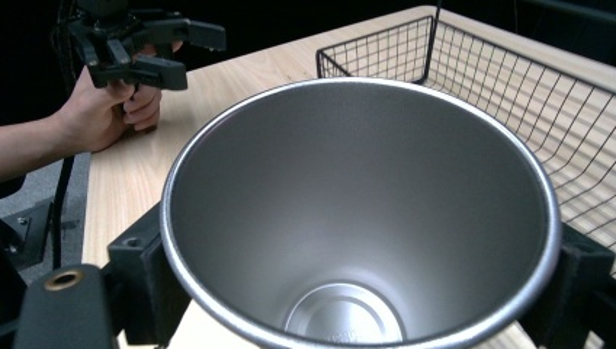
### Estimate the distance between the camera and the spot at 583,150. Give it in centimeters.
28.4

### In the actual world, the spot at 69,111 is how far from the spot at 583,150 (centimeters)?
48.6

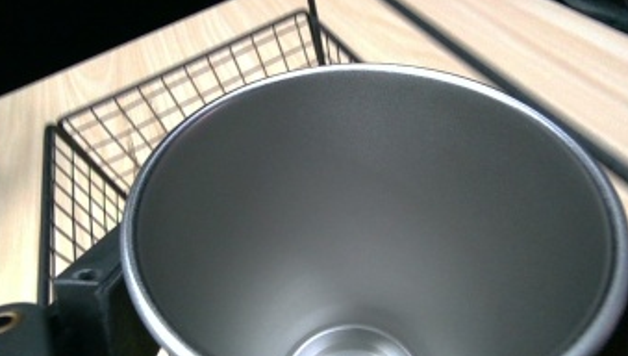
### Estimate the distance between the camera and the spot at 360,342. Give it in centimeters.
12.7

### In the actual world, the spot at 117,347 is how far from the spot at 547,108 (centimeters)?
25.7

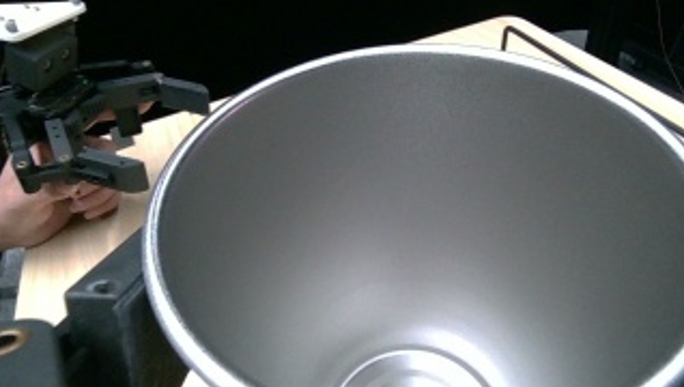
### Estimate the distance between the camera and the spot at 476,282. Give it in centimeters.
11.6

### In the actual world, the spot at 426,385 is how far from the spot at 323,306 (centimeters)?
3.4

